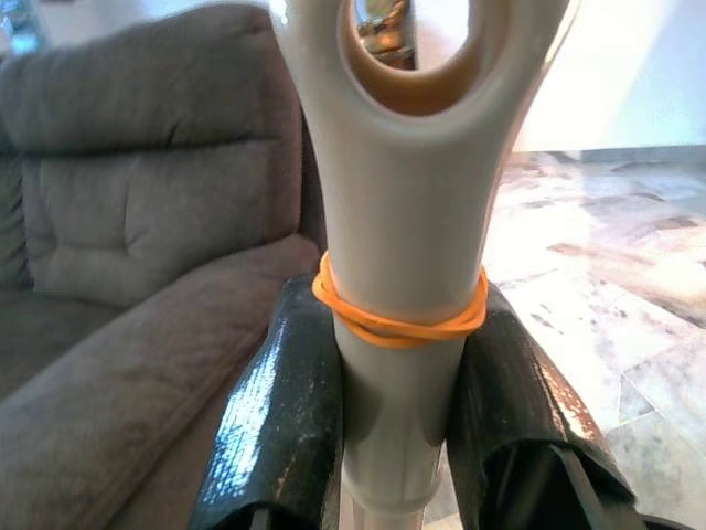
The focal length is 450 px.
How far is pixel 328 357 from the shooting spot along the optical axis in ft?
0.217

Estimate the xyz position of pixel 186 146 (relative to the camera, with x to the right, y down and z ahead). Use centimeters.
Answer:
(-31.8, -22.0, 84.4)

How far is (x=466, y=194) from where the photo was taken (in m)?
0.075

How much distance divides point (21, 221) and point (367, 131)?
48.11 inches

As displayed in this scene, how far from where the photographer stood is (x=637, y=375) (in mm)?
1118

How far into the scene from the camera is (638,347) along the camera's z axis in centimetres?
120.6

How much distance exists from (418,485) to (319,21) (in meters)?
0.082

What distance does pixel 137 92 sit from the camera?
32.83 inches

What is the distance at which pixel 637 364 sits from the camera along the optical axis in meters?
1.152

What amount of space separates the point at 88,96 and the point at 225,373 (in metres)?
0.634

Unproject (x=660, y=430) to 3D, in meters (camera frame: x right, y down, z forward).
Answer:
(0.659, 0.361, 0.975)

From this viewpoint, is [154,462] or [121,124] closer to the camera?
[154,462]

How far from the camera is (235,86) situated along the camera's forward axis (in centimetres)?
80.6

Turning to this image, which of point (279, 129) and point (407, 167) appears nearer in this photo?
point (407, 167)

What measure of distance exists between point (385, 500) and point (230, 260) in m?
0.772

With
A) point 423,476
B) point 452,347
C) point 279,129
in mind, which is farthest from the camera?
point 279,129

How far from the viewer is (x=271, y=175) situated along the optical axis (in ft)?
2.751

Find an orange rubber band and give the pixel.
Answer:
(400, 319)
